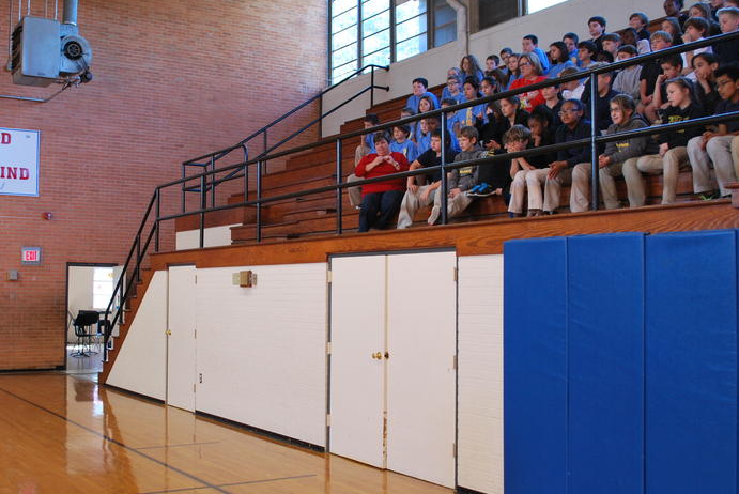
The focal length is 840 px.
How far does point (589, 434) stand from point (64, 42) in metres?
11.3

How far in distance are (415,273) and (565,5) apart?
747 cm

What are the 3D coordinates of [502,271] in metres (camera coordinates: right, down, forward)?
(0.96, 0.18, 6.21)

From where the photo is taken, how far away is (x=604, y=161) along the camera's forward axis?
6.17 m

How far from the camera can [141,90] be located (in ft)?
53.1

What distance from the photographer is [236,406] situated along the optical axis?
9576 mm

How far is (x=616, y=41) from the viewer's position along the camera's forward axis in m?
8.49

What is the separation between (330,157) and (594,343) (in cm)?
933

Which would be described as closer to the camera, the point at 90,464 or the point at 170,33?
the point at 90,464

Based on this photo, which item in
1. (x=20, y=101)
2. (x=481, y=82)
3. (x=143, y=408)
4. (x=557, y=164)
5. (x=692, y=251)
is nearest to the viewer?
(x=692, y=251)

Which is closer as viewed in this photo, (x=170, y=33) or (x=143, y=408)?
(x=143, y=408)

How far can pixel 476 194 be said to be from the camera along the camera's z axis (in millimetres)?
7176

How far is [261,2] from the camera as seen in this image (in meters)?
17.6

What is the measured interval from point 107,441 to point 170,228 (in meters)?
8.09

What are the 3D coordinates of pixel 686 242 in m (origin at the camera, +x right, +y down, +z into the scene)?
(1.82, -0.03, 5.00)

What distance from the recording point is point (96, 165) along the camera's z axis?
15.7 m

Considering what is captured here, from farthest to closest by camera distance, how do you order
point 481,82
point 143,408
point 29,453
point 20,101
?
point 20,101 → point 143,408 → point 481,82 → point 29,453

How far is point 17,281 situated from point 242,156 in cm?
520

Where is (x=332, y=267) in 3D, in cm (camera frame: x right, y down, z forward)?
(-36, 20, 811)

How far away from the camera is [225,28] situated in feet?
56.4

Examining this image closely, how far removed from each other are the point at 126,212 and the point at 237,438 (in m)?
8.34

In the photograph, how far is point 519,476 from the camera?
5.92m

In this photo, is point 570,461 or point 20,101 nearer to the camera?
point 570,461
